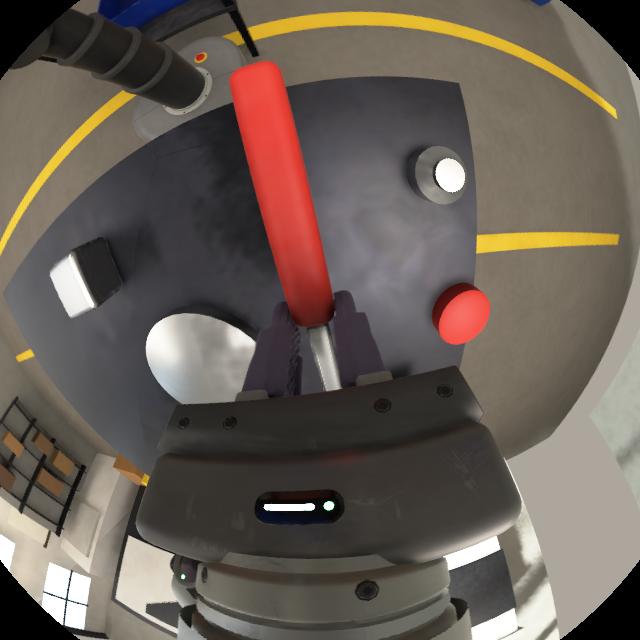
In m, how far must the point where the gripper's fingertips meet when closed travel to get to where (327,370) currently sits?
0.038

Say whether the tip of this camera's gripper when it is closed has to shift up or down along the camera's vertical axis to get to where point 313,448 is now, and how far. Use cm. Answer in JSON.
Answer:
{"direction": "down", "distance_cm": 3.4}

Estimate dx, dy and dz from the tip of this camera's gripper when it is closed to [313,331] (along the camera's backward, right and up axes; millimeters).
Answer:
(10, -1, -10)

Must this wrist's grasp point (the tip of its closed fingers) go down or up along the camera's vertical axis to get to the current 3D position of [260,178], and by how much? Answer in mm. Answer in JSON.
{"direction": "up", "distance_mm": 61}

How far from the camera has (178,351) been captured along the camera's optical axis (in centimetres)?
24.3

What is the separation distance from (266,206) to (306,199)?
0.019 metres

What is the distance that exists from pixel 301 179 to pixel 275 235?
0.096 ft

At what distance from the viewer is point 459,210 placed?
191 mm

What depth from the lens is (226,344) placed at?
0.241m

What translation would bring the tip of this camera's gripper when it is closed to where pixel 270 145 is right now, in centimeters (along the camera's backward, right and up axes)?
(6.8, -1.9, 7.4)

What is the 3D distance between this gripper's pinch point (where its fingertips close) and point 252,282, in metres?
0.104

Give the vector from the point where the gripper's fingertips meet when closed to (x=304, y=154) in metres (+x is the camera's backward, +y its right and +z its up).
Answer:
(-0.014, -0.010, 0.135)

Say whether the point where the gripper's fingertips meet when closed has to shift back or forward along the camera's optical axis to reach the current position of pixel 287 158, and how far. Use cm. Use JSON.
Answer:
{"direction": "back", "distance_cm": 6.4}

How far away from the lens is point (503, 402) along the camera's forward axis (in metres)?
1.799

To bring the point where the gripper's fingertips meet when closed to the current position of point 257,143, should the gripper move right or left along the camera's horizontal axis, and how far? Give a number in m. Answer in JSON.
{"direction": "left", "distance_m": 0.025}

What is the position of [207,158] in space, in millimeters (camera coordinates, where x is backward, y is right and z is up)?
(-163, -99, 142)

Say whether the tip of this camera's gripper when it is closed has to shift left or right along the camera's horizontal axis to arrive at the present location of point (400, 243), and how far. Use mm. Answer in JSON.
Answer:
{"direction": "right", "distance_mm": 78}

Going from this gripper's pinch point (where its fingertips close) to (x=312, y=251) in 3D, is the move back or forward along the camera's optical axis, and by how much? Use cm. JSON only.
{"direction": "back", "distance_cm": 4.0}

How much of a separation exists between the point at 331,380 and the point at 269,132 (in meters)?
0.153

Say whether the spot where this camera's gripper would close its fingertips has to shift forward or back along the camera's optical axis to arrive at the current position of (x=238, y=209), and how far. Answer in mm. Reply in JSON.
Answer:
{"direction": "forward", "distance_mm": 37}
